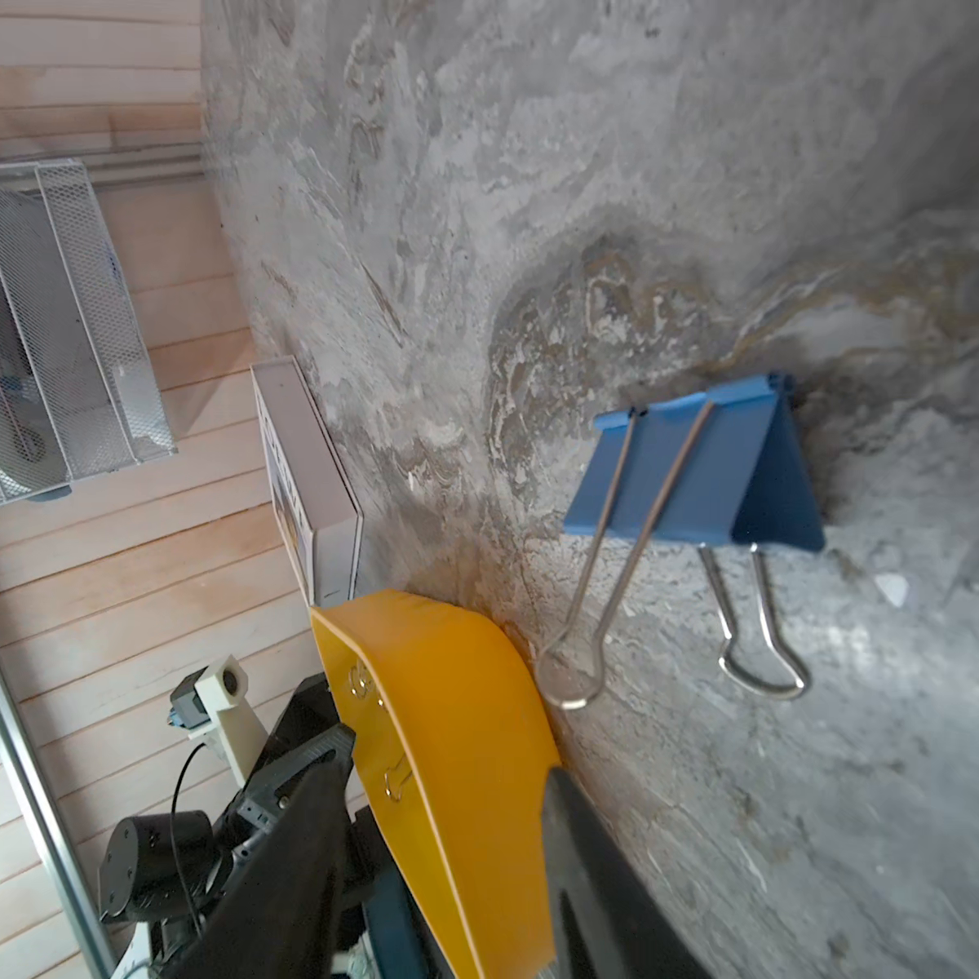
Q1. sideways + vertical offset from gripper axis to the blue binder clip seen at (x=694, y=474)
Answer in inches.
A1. Shift 2.0 in right and 1.6 in up.

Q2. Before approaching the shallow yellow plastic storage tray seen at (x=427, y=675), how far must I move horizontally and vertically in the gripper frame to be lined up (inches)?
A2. You'd move 0.3 in left and 3.2 in down.

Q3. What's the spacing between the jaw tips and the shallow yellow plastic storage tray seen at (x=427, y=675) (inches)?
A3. Estimated at 5.3 in.

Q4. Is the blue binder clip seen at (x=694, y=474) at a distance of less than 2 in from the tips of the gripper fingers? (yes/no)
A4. no

